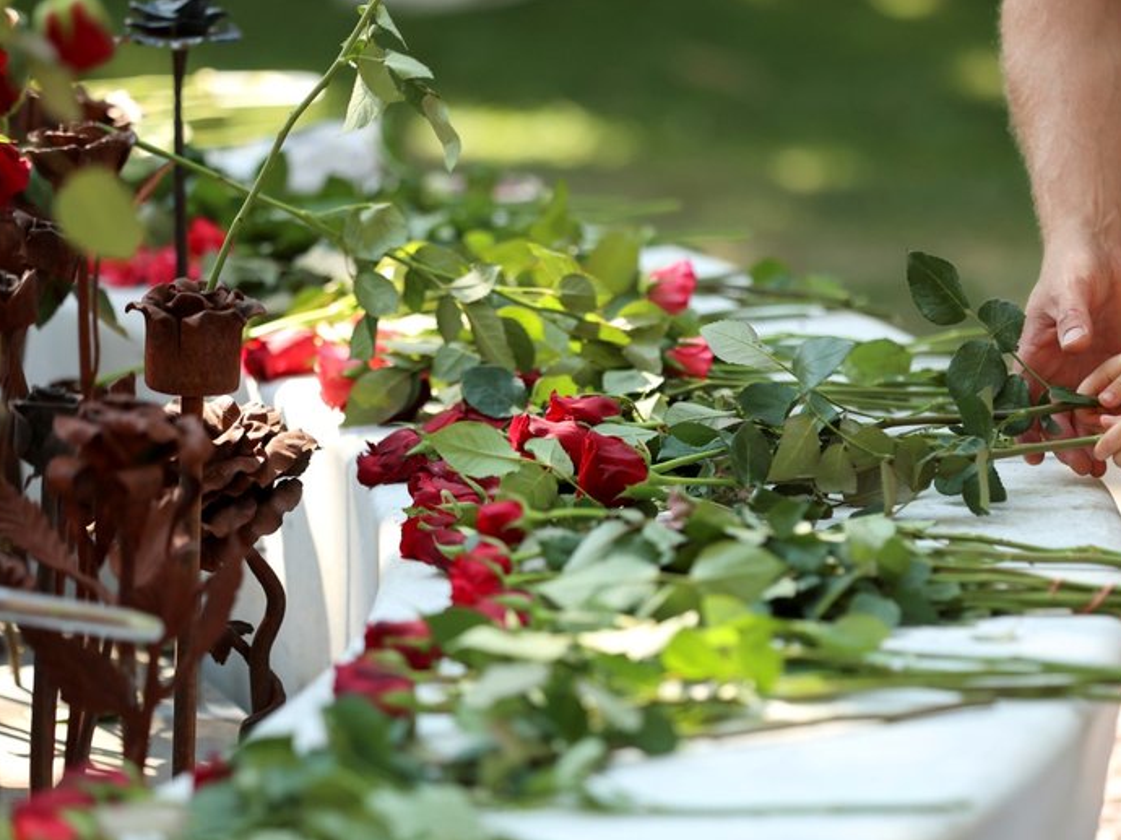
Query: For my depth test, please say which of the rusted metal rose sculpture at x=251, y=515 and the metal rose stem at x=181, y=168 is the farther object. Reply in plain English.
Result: That's the metal rose stem.
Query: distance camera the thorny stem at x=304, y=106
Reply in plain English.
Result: Roughly 2.12m from the viewpoint.
